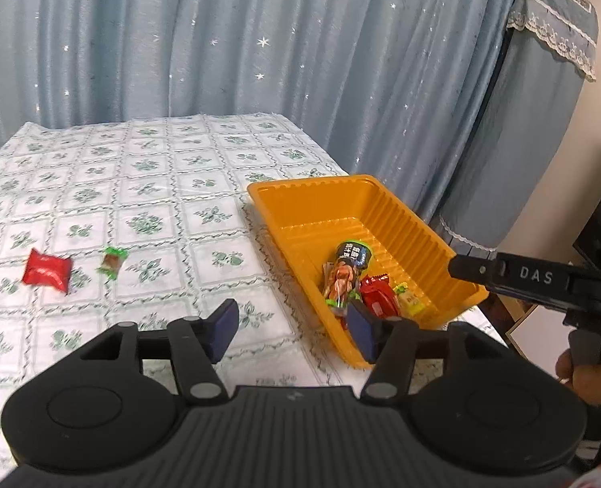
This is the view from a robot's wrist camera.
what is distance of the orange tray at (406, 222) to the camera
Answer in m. 0.409 m from the camera.
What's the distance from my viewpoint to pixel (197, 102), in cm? Approximately 75.3 cm.
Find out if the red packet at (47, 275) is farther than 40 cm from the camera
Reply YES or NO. NO
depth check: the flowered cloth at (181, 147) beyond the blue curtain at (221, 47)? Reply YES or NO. NO
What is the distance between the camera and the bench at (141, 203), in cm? About 40.6 cm from the camera.
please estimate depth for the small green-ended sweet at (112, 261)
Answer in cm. Estimated at 30.4 cm.
